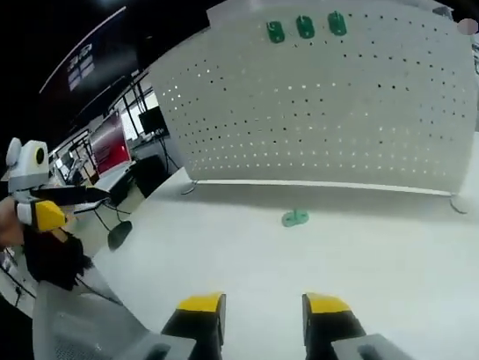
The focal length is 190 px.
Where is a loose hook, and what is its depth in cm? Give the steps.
Pixel: (295, 218)
Edge pixels: (281, 220), (307, 214)
Span in pixels = sqrt((307 - 281)^2 + (220 - 214)^2) = 27 px
Real span: about 4.7 cm
Distance from the camera = focal length * real span / span in pixels = 190 * 4.7 / 27 = 33.1 cm
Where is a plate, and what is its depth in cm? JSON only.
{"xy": [320, 106], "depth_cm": 27.2}
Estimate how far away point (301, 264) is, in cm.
24.7
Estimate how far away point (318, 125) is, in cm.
29.7
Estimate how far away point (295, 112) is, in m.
0.30
